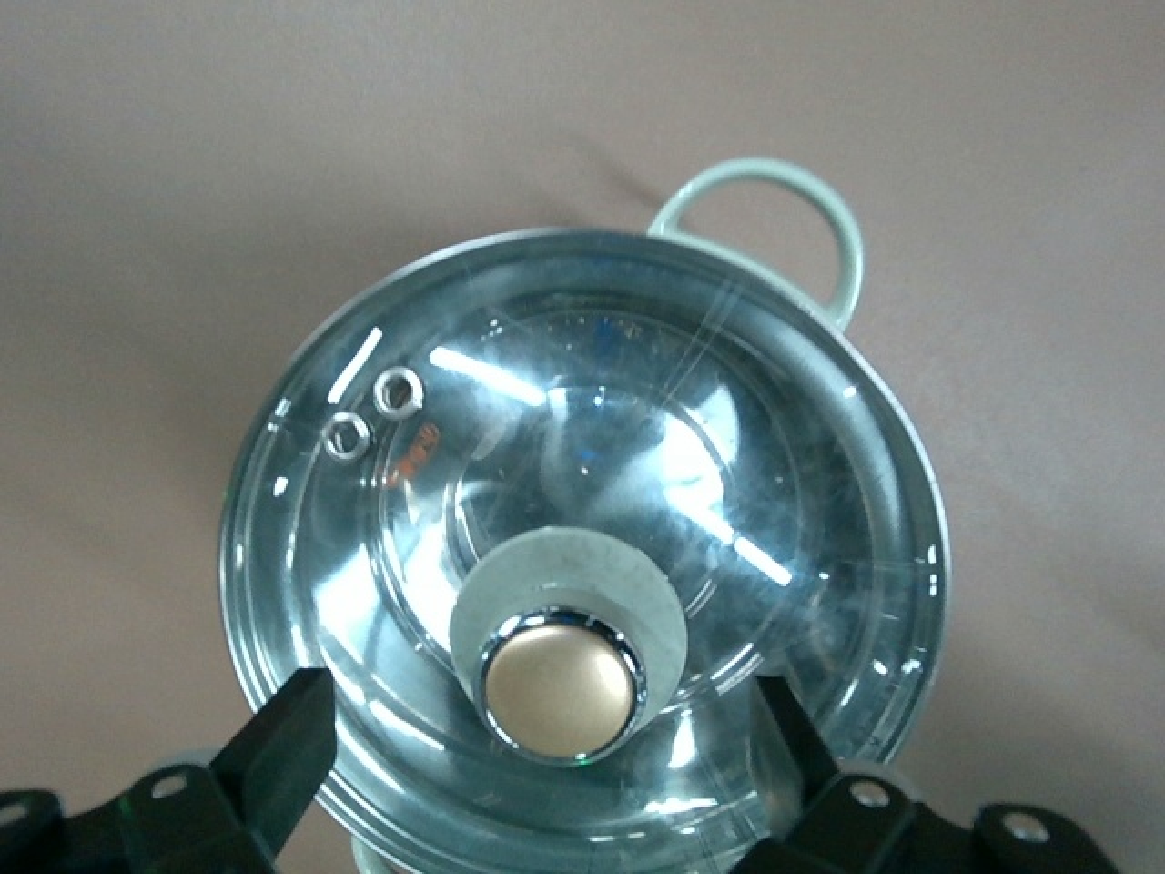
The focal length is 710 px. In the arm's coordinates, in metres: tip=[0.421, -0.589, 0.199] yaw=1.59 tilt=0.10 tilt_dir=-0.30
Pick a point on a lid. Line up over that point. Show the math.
Lid: pixel (463, 386)
Going straight down, the gripper lands at: (547, 689)
Gap right in the image ≈ -0.032 m
Gap up in the image ≈ 0.069 m
Image right, in the arm's axes = (cos(yaw), sin(yaw)) = (cos(1.59), sin(1.59)) = (-0.019, 1.000)
Image up, in the arm's axes = (-sin(yaw), cos(yaw)) = (-1.000, -0.019)
Move = gap right × image right + gap up × image up = -0.032 × (-0.019, 1.000) + 0.069 × (-1.000, -0.019) = (-0.068, -0.033) m
Target = tip + move = (0.421, -0.589) + (-0.068, -0.033) = (0.353, -0.622) m
Length of the move = √((-0.068)² + (-0.033)²) = 0.076 m
Lined up already (within 0.02 m)? 0.076 ≥ 0.02, so no
